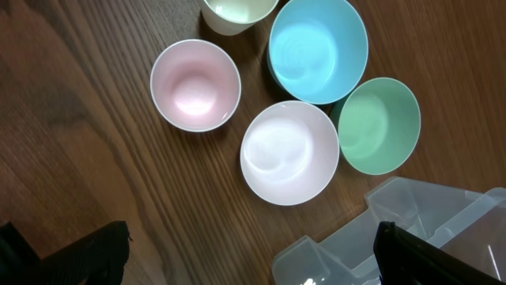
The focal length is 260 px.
Query: I need the distance between the fingertips and the light blue cup at column 319, row 47.
[a] 28.9 cm
[b] 14.6 cm
Result: a
